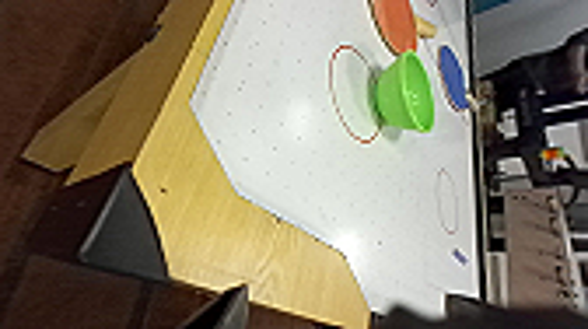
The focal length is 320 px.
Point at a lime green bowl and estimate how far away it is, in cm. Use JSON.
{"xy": [404, 103], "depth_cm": 38.3}
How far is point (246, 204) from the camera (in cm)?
21.9
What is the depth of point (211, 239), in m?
0.194
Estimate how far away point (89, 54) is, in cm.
88.6
